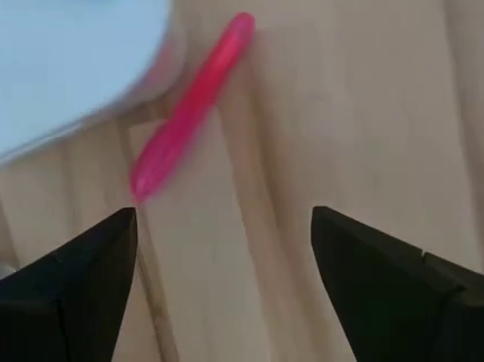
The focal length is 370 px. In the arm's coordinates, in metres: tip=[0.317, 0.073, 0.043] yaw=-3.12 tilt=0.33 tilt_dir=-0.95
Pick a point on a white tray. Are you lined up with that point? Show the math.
White tray: at (0, 92)
Where the gripper would land: (240, 196)
Error right in the image ≈ -0.107 m
Error up in the image ≈ 0.047 m
Image right, in the arm's axes = (cos(yaw), sin(yaw)) = (cos(-3.12), sin(-3.12)) = (-1.000, -0.022)
Image up, in the arm's axes = (-sin(yaw), cos(yaw)) = (0.022, -1.000)
Move = error right × image right + error up × image up = -0.107 × (-1.000, -0.022) + 0.047 × (0.022, -1.000) = (0.108, -0.045) m
Goal = tip + move = (0.317, 0.073) + (0.108, -0.045) = (0.425, 0.028) m
Distance to move = √(0.108² + (-0.045)²) = 0.117 m
Lined up (within 0.02 m)? 0.117 ≥ 0.02, so no
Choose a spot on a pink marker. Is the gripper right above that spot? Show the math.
Pink marker: at (194, 103)
Where the gripper would land: (240, 196)
Error right in the image ≈ -0.018 m
Error up in the image ≈ 0.040 m
Image right, in the arm's axes = (cos(yaw), sin(yaw)) = (cos(-3.12), sin(-3.12)) = (-1.000, -0.022)
Image up, in the arm's axes = (-sin(yaw), cos(yaw)) = (0.022, -1.000)
Move = error right × image right + error up × image up = -0.018 × (-1.000, -0.022) + 0.040 × (0.022, -1.000) = (0.019, -0.040) m
Goal = tip + move = (0.317, 0.073) + (0.019, -0.040) = (0.336, 0.033) m
Distance to move = √(0.019² + (-0.040)²) = 0.044 m
Lined up (within 0.02 m)? 0.044 ≥ 0.02, so no
